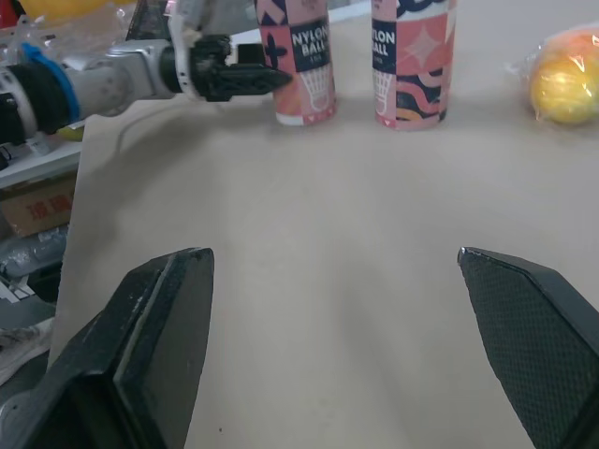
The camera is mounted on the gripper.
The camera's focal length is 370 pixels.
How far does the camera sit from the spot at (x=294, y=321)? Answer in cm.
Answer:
21.2 centimeters
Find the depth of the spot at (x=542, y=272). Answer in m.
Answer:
0.074 meters
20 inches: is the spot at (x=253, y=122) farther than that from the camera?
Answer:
No
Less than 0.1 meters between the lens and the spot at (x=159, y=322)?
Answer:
Yes
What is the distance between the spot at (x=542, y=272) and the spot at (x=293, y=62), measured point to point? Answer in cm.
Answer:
30.1 centimeters
